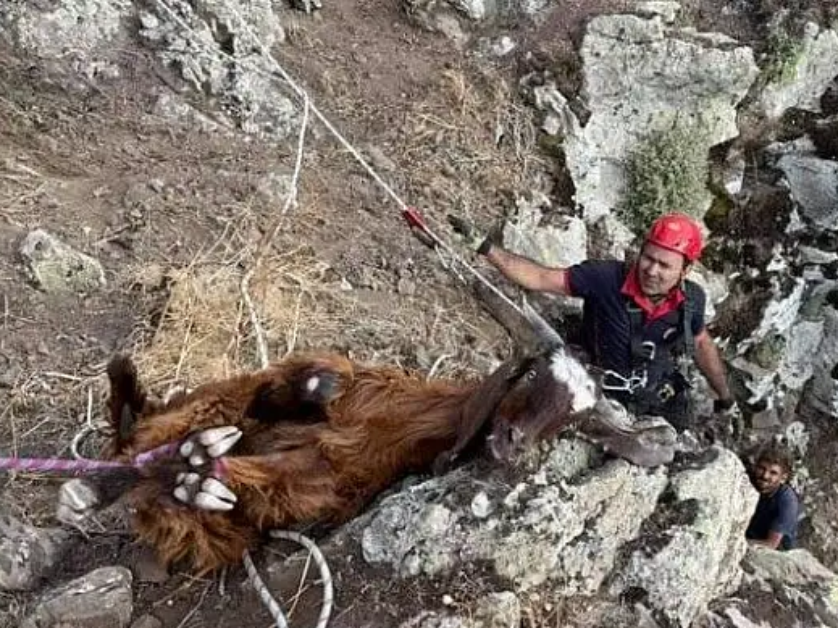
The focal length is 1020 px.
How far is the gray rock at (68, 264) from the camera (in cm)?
448.4
